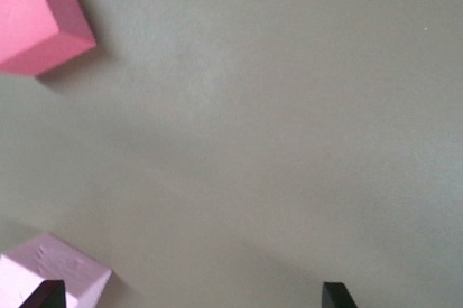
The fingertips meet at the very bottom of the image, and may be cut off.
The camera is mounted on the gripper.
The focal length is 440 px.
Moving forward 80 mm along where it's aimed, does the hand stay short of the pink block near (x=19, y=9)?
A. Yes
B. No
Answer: A
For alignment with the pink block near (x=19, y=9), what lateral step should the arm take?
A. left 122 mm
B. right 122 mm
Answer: A
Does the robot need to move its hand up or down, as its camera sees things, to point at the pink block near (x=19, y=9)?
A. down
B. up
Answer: B
